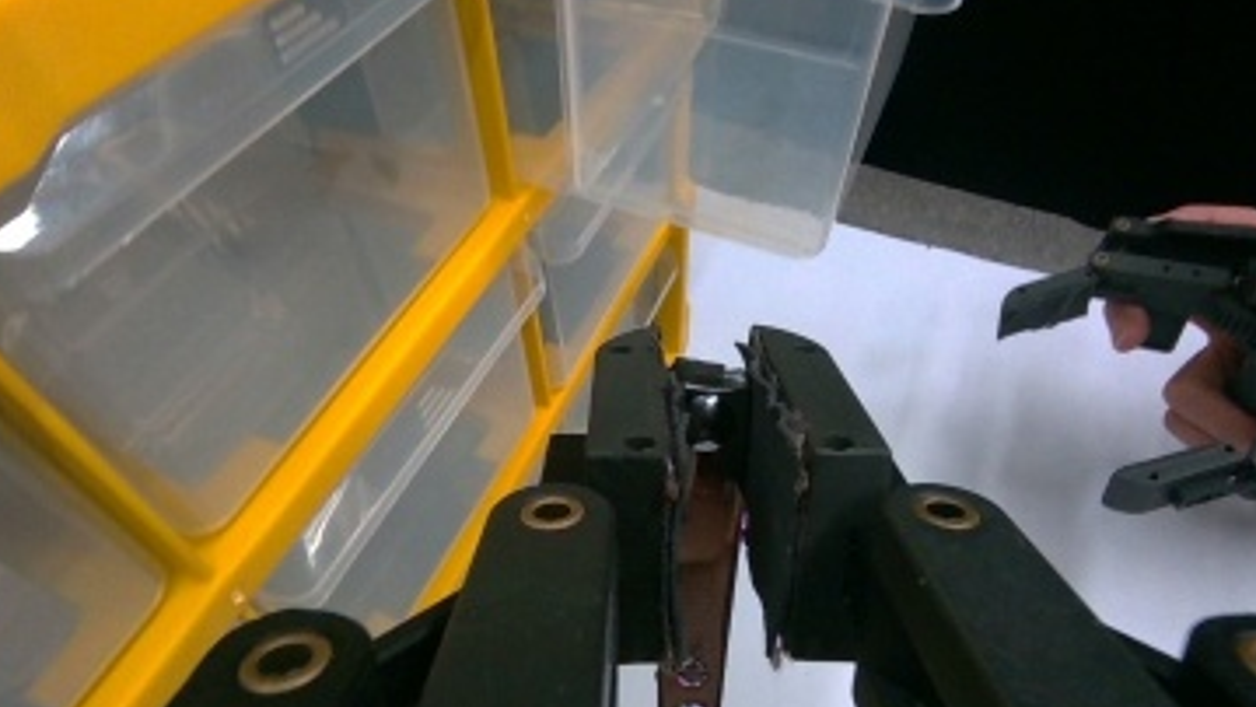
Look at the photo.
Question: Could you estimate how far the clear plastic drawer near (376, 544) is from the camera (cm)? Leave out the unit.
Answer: 20.0

